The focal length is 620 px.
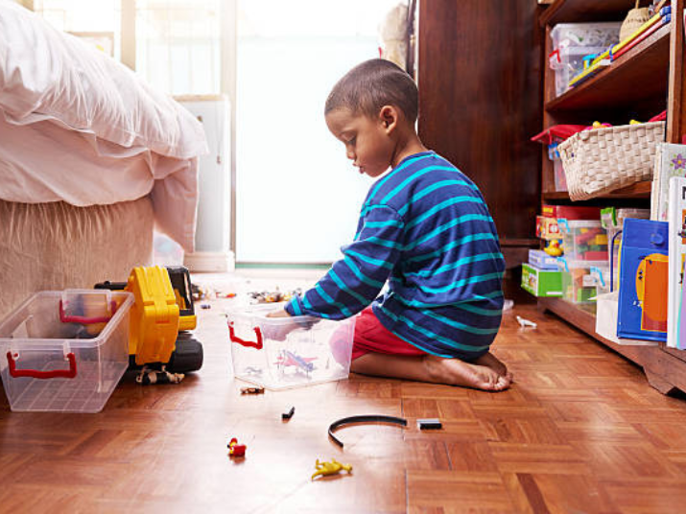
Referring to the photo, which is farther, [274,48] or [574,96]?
[274,48]

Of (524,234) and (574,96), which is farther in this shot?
(524,234)

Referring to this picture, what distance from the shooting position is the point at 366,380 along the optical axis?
132 cm

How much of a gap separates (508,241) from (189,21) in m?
2.63

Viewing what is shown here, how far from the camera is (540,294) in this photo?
213 centimetres

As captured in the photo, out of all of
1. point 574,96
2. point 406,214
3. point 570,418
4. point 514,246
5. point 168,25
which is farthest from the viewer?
point 168,25

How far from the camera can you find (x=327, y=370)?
1310 millimetres

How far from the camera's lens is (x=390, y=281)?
138 cm

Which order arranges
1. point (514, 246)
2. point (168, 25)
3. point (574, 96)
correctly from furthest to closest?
point (168, 25) → point (514, 246) → point (574, 96)

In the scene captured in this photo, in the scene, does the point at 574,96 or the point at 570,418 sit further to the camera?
the point at 574,96

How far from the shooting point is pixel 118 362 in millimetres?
1206

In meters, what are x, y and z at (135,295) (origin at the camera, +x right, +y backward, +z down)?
(-0.43, -1.27, 0.08)

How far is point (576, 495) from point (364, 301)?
22.9 inches

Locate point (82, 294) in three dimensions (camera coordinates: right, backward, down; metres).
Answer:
(-0.54, -1.27, 0.08)

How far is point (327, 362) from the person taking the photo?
1.31m

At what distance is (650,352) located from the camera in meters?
1.29

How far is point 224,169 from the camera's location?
3.87m

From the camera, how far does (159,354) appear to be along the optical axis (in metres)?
1.25

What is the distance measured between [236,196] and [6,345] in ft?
10.8

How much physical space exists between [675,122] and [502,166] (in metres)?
1.27

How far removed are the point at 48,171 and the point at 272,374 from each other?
0.60 m

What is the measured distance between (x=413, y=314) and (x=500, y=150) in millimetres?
1377

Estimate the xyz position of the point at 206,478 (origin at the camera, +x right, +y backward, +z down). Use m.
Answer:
(-0.17, -0.78, 0.28)
